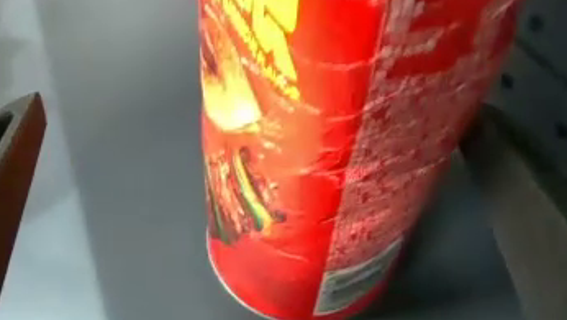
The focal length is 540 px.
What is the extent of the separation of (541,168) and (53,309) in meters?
0.168

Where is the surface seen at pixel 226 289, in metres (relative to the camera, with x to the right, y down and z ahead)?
(-0.021, 0.047, 0.199)

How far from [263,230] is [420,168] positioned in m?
0.047

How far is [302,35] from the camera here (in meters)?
0.091

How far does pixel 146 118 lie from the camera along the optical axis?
0.250 m

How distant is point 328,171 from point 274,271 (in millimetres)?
55

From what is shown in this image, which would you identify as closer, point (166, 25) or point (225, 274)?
point (225, 274)

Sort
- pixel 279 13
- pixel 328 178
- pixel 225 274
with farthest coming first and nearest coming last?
pixel 225 274, pixel 328 178, pixel 279 13

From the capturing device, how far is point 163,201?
222mm

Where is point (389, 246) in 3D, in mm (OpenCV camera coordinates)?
(28, 24, 156)

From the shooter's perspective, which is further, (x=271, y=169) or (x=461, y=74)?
(x=271, y=169)

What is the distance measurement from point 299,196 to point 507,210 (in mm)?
43

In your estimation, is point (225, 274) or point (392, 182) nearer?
point (392, 182)

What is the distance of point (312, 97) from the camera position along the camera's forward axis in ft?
0.331

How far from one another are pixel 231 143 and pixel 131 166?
0.115 meters

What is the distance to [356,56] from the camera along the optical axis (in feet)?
0.295

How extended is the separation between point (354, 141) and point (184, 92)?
166 mm

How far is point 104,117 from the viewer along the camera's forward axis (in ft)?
0.821

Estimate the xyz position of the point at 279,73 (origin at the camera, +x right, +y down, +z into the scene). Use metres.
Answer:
(-0.001, -0.016, 0.101)

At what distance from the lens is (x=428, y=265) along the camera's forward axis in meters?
0.207

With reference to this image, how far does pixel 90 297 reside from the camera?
19.6cm

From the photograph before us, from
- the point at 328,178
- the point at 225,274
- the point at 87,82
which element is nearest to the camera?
the point at 328,178

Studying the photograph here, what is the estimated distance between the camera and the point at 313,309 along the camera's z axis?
0.177m
